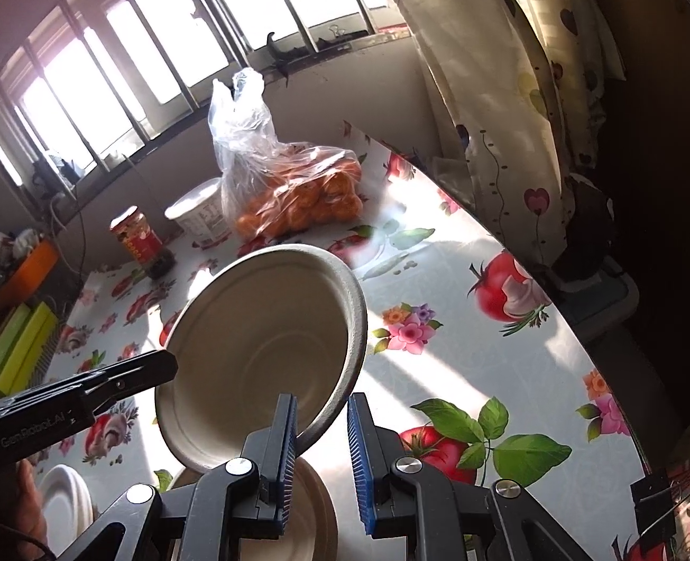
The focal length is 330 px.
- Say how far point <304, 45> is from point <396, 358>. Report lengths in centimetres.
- ~68.2 centimeters.
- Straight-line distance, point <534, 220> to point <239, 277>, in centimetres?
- ~44.4 centimeters.
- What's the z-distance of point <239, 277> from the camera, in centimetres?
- ~19.3 centimeters.
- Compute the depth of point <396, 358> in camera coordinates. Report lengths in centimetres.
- ~24.7 centimeters.
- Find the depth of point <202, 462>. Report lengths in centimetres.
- ~12.5 centimeters.
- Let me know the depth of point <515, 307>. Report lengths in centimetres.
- ~23.6 centimeters.
